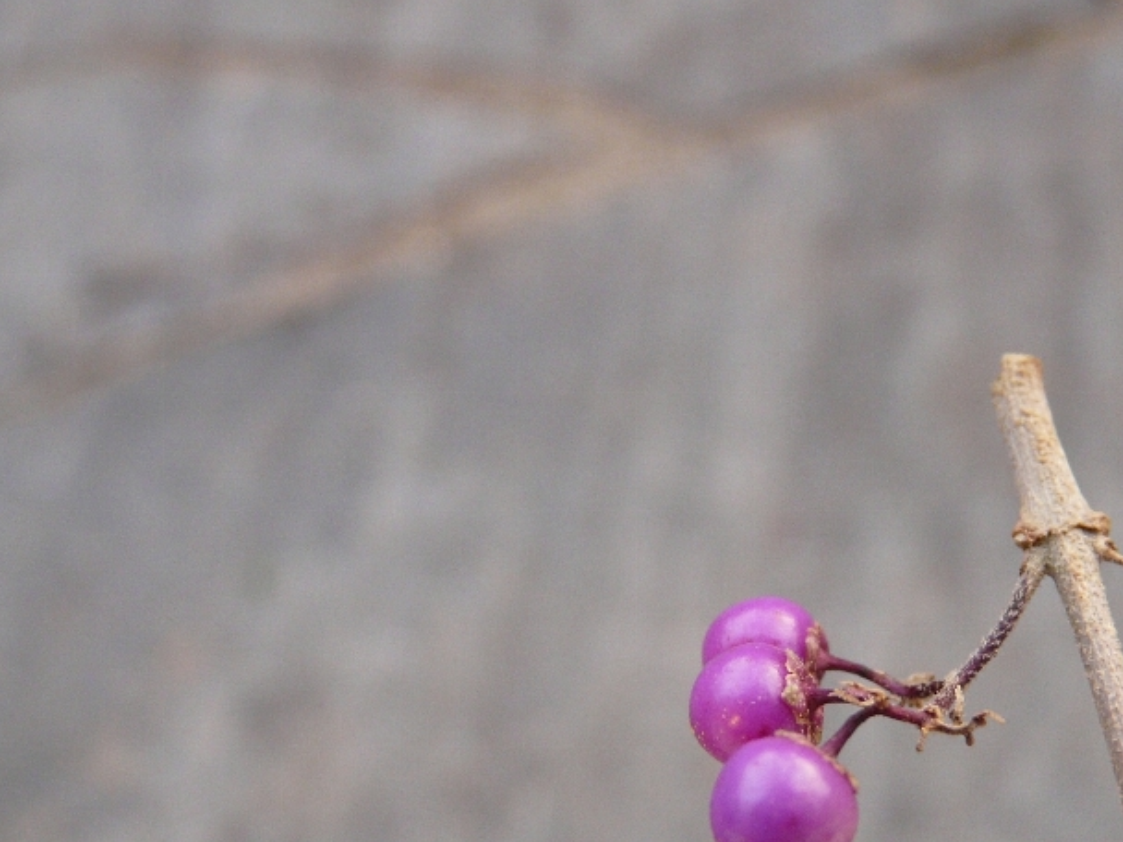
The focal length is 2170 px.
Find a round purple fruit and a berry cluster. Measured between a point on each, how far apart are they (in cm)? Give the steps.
Round purple fruit: pixel (782, 811), depth ≈ 5.7 cm
Berry cluster: pixel (785, 732), depth ≈ 5.9 cm
Offset in the image plane ≈ 0.2 cm
Depth offset = 5.9 - 5.7 = 0.2 cm
Straight-line distance = √(offset in the image plane² + depth offset²) = √(0.2² + 0.2²) = 0.3 cm
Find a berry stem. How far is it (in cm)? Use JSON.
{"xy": [996, 634], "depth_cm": 5.5}
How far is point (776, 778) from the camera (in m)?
0.06
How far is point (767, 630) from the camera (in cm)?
6.1
